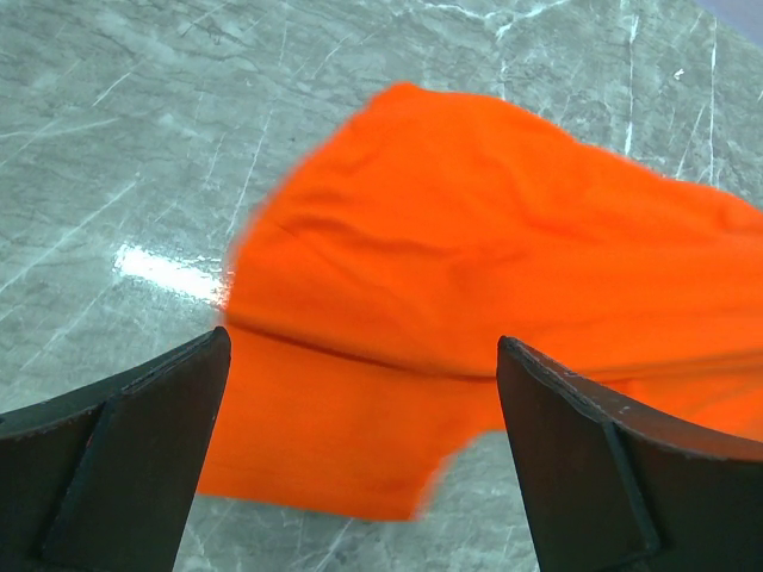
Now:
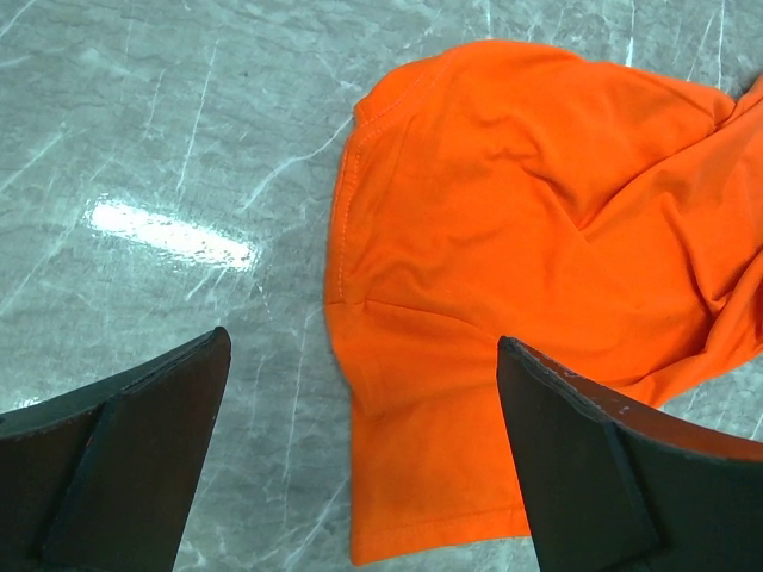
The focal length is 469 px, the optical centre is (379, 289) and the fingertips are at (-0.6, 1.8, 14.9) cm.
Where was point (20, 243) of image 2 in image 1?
[90, 272]
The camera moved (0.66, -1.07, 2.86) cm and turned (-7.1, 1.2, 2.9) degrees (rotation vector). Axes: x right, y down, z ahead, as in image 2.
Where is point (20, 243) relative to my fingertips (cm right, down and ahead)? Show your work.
In image 1: (90, 272)
Lens distortion: small
Corrected for the turn = (90, 272) rotated by (7.1, -1.2, -2.9) degrees = (71, 228)
Shift in x = 71 - 20 = 51 px
Pixels from centre = 71 - 379 = -308 px
Depth = (focal length * move right - pixels from centre * move ahead) / shift = (469 * 0.66 - (-308) * 2.86) / 51 = (309.54 - (-880.88)) / 51 = 1190.42 / 51 = 23.3 cm
Right of the camera: about -18.1 cm
Down from the camera: about -2.3 cm
From the fingertips = (right, down, depth) - fingertips = (-18.1, -2.3, 23.3) - (-0.6, 1.8, 14.9) = (-17.5, -4.1, 8.4) cm
Would closing now pinch that exact spot? no
